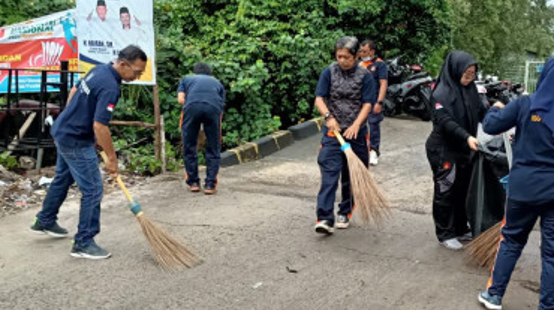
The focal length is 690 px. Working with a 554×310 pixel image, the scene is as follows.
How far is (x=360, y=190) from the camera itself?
232 inches

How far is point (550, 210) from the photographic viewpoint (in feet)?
12.8

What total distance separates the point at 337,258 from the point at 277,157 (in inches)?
199

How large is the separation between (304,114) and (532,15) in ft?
79.4

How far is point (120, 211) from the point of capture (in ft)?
23.2

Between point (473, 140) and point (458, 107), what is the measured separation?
401 mm

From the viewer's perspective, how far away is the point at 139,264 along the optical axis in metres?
5.30

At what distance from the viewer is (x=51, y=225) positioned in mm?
5981

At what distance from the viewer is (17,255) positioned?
5531 millimetres

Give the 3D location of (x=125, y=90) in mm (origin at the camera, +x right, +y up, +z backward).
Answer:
(-2295, 984, -10902)

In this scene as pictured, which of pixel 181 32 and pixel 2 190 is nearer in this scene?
pixel 2 190

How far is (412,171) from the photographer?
9.58 meters

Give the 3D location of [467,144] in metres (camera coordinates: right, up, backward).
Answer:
(1.47, 0.08, -5.24)

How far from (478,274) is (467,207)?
26.0 inches

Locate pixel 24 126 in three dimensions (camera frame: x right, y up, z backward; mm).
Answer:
(-3126, 357, -9074)

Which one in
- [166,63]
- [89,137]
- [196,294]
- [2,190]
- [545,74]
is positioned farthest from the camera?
[166,63]

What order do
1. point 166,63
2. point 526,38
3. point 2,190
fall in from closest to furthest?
1. point 2,190
2. point 166,63
3. point 526,38

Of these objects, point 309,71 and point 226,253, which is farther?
point 309,71

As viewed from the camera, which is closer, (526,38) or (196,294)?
(196,294)

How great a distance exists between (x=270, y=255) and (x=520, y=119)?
2337 mm

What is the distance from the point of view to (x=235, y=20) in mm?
11709

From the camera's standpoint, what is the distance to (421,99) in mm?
14989

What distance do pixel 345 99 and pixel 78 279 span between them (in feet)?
8.57
